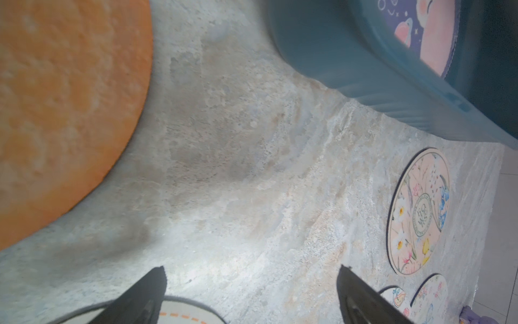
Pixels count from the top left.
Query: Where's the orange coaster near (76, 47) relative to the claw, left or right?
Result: left
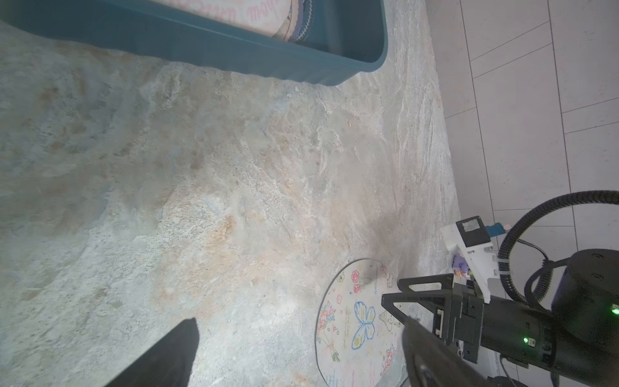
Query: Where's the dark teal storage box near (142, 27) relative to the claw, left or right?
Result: left
